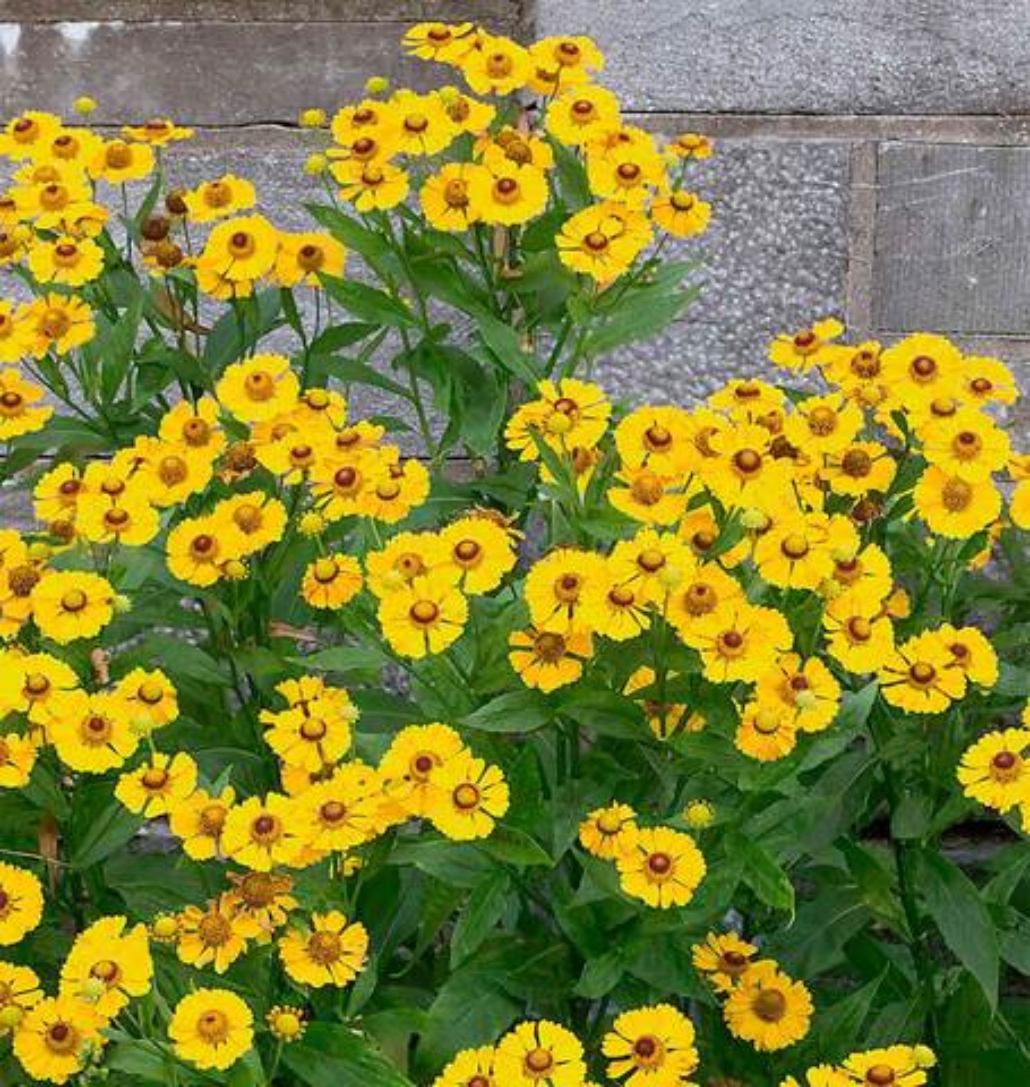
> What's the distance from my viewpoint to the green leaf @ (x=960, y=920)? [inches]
73.7 in
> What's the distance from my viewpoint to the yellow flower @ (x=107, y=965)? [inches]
64.7 in
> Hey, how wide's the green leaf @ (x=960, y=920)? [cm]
3.2 cm
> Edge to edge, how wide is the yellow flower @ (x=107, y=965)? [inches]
2.0 in
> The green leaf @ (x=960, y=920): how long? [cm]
10.4 cm
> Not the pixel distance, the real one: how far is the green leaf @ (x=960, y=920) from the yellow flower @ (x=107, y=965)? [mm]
550 mm
